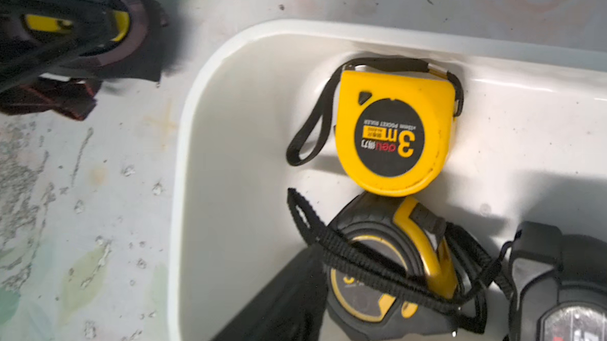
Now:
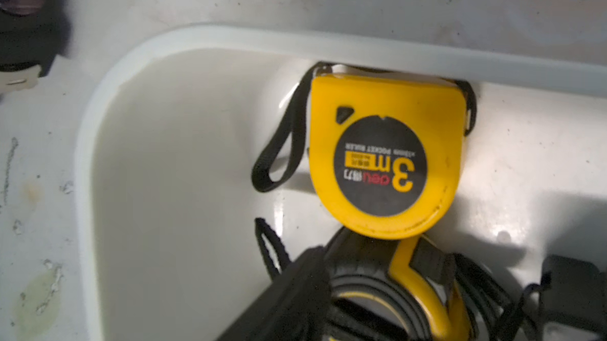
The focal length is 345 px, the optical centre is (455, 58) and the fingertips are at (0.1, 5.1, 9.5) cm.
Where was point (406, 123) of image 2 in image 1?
[410, 104]
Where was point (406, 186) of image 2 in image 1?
[408, 152]
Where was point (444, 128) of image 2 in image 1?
[438, 108]
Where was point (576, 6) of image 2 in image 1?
[539, 24]
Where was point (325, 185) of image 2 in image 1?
[346, 152]
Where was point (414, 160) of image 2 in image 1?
[415, 132]
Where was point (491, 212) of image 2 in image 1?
[475, 187]
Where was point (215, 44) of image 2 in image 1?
[290, 31]
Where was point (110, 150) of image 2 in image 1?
[204, 113]
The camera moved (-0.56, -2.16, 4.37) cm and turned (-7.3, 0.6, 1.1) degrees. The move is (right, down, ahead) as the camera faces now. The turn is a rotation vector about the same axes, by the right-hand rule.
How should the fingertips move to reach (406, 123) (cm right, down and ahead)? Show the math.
Same point in image 1: (410, 104)
Lens distortion: small
Without the rotation = (410, 104) rotated by (7.3, -0.6, -1.1) degrees = (407, 61)
Shift in y = 61 - 123 = -62 px
Pixels from centre = 61 - 58 = 3 px
Depth = (focal length × move down - pixels from centre × move ahead) / shift = (345 × (-2.16) - 3 × 4.37) / (-62) = (-745.2 - 13.11) / (-62) = -758.31 / (-62) = 12.2 cm
Right of the camera ≈ -1.7 cm
Down from the camera ≈ 2.1 cm
Offset = (right, down, depth) - fingertips = (-1.7, 2.1, 12.2) - (0.1, 5.1, 9.5) = (-1.8, -3.0, 2.7) cm
Would closing now pinch that exact spot? no
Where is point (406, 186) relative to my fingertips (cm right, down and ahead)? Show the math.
Same point in image 1: (408, 152)
Lens distortion: small
Without the rotation = (408, 152) rotated by (7.3, -0.6, -1.1) degrees = (407, 107)
Shift in y = 107 - 186 = -79 px
Pixels from centre = 107 - 58 = 49 px
Depth = (focal length × move down - pixels from centre × move ahead) / shift = (345 × (-2.16) - 49 × 4.37) / (-79) = (-745.2 - 214.13) / (-79) = -959.33 / (-79) = 12.1 cm
Right of the camera ≈ -1.7 cm
Down from the camera ≈ 4.2 cm
Offset = (right, down, depth) - fingertips = (-1.7, 4.2, 12.1) - (0.1, 5.1, 9.5) = (-1.8, -0.9, 2.6) cm
Would closing now pinch that exact spot? no
